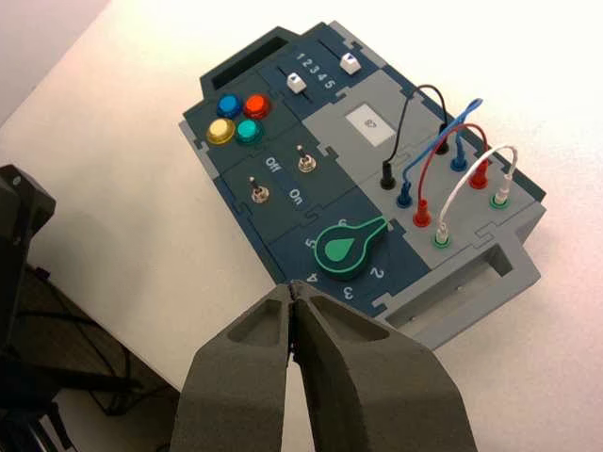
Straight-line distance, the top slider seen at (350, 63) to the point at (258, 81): 0.106 m.
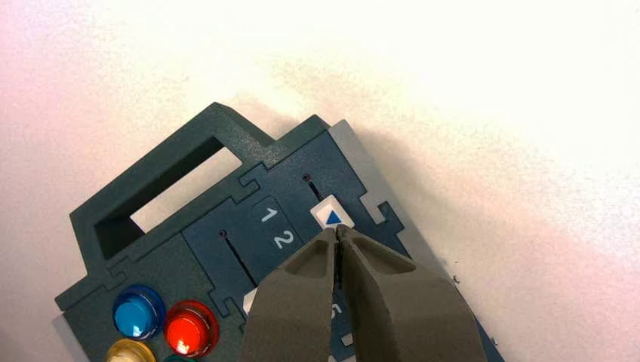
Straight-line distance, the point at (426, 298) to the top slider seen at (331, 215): 0.086 m.
